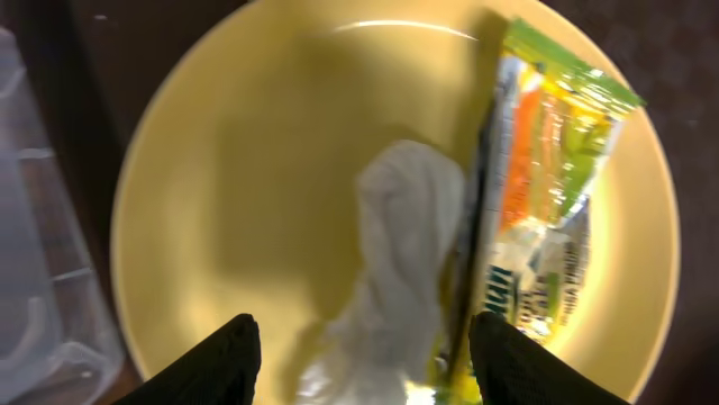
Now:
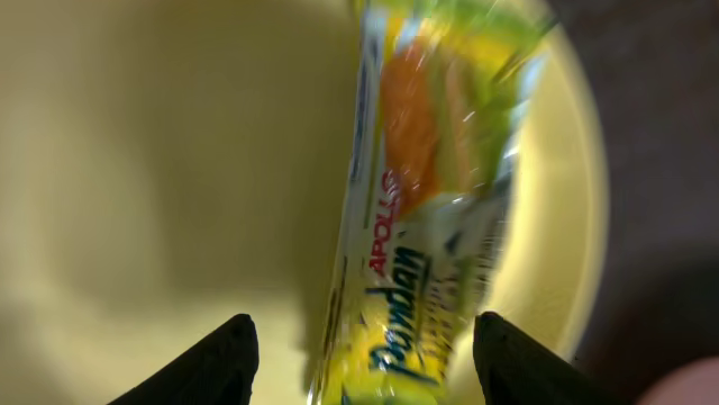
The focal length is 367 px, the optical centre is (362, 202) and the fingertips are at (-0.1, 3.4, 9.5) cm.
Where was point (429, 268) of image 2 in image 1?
[517, 284]
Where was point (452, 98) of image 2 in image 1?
[549, 140]
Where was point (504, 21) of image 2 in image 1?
[609, 89]
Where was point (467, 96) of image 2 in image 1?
[562, 140]
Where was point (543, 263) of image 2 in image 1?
[619, 308]
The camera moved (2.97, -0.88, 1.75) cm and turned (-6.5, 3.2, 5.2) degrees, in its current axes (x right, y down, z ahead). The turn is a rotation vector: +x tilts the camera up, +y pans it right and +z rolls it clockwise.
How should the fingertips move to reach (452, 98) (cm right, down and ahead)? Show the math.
Match in image 1: (549, 140)
Lens distortion: small
With the camera's turn undone = (549, 140) rotated by (6.5, -3.2, -5.2) degrees = (521, 82)
Parallax in x = 521 - 452 = 69 px
Pixels from centre = 521 - 362 = 159 px
Depth = (focal length * move right - pixels from centre * move ahead) / parallax = (367 * 2.97 - 159 * 1.75) / 69 = (1089.99 - 278.25) / 69 = 811.74 / 69 = 11.8 cm
Right of the camera = (x - centre x) * depth / focal length = (452 - 362) * 11.8 / 367 = 2.9 cm
Down from the camera = (y - centre y) * depth / focal length = (98 - 202) * 11.8 / 367 = -3.3 cm
Offset = (right, down, depth) - fingertips = (2.9, -3.3, 11.8) - (-0.1, 3.4, 9.5) = (3.0, -6.7, 2.3) cm
Between the fingers? no
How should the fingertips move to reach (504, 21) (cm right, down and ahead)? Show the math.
Match in image 1: (609, 89)
Lens distortion: small
With the camera's turn undone = (609, 89) rotated by (6.5, -3.2, -5.2) degrees = (578, 25)
Parallax in x = 578 - 504 = 74 px
Pixels from centre = 578 - 362 = 216 px
Depth = (focal length * move right - pixels from centre * move ahead) / parallax = (367 * 2.97 - 216 * 1.75) / 74 = (1089.99 - 378) / 74 = 711.99 / 74 = 9.6 cm
Right of the camera = (x - centre x) * depth / focal length = (504 - 362) * 9.6 / 367 = 3.7 cm
Down from the camera = (y - centre y) * depth / focal length = (21 - 202) * 9.6 / 367 = -4.7 cm
Offset = (right, down, depth) - fingertips = (3.7, -4.7, 9.6) - (-0.1, 3.4, 9.5) = (3.8, -8.1, 0.1) cm
Between the fingers? no
